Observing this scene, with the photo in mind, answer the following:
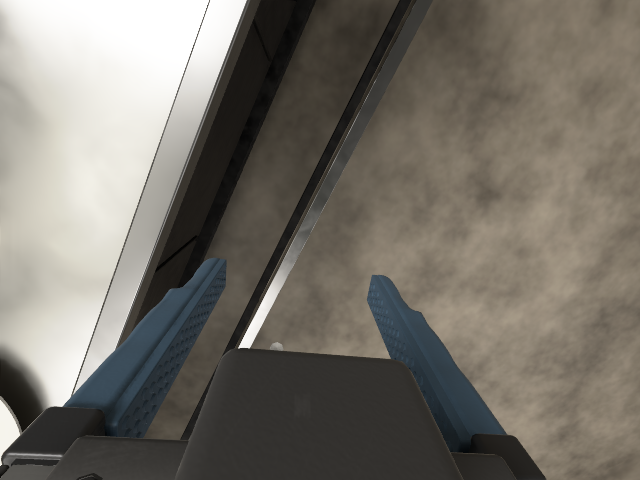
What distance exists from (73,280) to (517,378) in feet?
5.929

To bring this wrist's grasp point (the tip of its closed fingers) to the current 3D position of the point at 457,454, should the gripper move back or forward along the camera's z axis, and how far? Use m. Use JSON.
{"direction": "back", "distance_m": 0.108}

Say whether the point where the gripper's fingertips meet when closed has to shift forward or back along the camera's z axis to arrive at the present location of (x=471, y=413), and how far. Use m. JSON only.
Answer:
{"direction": "back", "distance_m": 0.086}

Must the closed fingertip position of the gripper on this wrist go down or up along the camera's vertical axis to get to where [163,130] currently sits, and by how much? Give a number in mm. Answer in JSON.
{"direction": "up", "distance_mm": 92}

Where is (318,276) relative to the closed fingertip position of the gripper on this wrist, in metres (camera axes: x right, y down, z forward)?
(0.005, 0.129, 1.055)

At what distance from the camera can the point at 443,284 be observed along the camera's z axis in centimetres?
126.6

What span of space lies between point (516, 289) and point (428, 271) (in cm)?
41.8

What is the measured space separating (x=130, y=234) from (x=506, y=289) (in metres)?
1.461

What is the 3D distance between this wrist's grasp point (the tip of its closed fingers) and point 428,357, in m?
0.083

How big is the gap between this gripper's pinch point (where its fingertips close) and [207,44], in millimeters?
147

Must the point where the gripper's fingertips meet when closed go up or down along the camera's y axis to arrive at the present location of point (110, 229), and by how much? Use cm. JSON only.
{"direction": "up", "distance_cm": 3.1}

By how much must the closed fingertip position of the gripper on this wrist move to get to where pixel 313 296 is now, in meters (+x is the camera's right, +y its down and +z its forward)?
(-0.016, 0.217, 1.082)

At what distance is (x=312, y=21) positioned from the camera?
3.110 feet

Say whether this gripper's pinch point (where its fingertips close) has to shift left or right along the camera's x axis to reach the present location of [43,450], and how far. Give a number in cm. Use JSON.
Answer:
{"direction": "left", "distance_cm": 4.0}

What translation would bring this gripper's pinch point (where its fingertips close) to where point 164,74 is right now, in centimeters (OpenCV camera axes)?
(-8.8, -12.9, 2.1)

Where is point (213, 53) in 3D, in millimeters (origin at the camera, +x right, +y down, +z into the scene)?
(-63, -110, 173)

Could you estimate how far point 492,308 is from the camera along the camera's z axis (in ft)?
4.320

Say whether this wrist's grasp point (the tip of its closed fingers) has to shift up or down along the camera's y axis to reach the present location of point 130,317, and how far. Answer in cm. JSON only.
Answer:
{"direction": "down", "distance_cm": 3.6}

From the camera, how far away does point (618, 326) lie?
4.547 ft

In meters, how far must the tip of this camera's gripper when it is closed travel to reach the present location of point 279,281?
0.562
